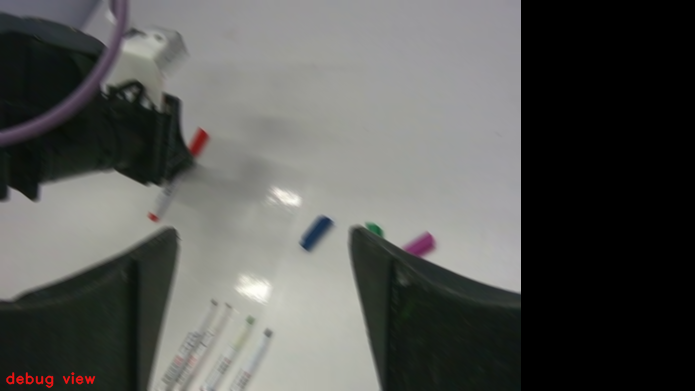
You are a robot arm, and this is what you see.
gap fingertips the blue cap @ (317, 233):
7.8 inches
